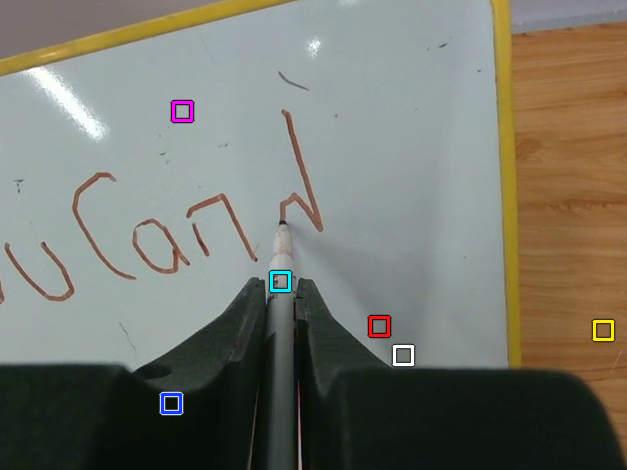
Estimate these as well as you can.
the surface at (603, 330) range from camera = 12 inches
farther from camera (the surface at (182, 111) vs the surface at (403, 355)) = the surface at (403, 355)
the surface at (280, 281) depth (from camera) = 6 inches
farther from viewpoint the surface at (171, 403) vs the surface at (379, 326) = the surface at (379, 326)
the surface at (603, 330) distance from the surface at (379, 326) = 7 inches
